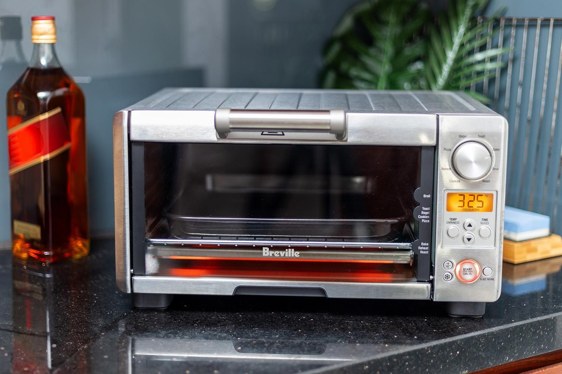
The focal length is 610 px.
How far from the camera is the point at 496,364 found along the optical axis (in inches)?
30.7

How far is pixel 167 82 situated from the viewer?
123cm

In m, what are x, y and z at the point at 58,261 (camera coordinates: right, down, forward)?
(-0.38, 0.13, 1.04)

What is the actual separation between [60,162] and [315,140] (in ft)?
1.63

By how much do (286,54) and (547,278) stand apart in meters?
0.71

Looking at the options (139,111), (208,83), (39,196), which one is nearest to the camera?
(139,111)

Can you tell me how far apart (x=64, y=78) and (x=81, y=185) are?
0.62 ft

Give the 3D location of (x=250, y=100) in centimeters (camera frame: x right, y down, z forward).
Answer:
(-4, -13, 88)

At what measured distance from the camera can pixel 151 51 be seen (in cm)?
120

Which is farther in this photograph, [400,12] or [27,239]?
[400,12]

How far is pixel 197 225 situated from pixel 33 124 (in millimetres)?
377

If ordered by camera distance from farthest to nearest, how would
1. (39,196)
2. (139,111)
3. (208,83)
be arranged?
(208,83)
(39,196)
(139,111)

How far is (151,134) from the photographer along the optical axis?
0.75m

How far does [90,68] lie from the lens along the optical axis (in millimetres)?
1155

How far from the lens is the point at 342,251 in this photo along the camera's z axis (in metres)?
0.80

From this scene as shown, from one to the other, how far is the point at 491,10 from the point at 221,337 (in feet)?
2.85

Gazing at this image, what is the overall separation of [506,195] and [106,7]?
86 cm

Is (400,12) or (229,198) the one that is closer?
(229,198)

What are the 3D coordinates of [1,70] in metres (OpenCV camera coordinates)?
(-0.50, -0.21, 1.09)

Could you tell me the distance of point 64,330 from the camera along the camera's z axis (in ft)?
2.55

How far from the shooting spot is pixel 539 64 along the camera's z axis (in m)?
1.11

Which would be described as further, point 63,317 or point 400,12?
point 400,12

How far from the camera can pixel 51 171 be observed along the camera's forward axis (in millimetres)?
1014
